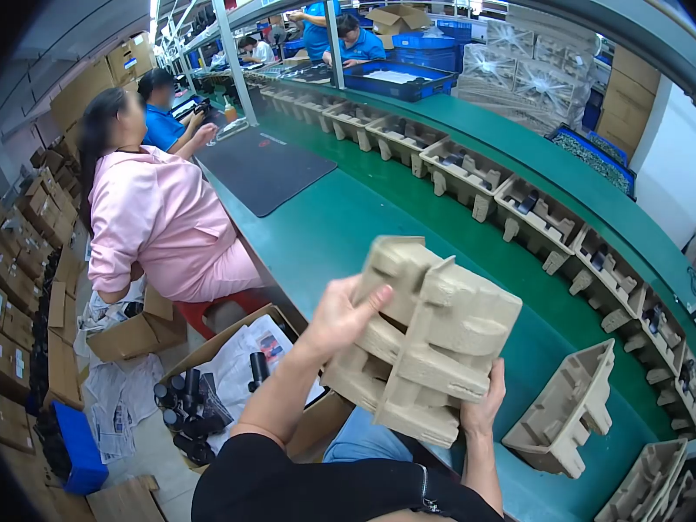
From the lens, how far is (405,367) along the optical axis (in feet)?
0.885

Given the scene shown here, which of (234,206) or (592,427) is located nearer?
(592,427)

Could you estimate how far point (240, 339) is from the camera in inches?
34.99

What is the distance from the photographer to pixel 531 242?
526 mm

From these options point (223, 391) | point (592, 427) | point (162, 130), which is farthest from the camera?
point (162, 130)

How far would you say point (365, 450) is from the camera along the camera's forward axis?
47.1 cm

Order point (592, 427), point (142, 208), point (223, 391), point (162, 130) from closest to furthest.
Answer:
1. point (592, 427)
2. point (142, 208)
3. point (223, 391)
4. point (162, 130)

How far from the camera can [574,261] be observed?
1.375 feet

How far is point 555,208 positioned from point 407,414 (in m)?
0.584

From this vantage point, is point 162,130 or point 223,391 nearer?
point 223,391

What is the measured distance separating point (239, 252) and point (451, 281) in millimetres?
768

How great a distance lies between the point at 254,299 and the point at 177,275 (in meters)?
0.448

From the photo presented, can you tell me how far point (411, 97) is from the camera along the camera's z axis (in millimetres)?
1014

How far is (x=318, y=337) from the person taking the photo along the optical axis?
0.280 m

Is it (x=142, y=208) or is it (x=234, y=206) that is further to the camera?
(x=234, y=206)

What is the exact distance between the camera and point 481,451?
26.1cm

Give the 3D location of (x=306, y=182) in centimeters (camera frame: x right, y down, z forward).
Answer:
(-12.6, -23.5, 77.6)

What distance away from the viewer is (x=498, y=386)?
277 millimetres

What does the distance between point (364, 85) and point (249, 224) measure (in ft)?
3.484

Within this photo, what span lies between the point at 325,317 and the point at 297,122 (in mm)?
1109

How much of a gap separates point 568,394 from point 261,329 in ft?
3.013

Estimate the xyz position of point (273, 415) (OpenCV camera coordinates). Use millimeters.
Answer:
(-100, 202, 298)

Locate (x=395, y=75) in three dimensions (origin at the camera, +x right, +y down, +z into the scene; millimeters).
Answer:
(262, -1092, 1274)
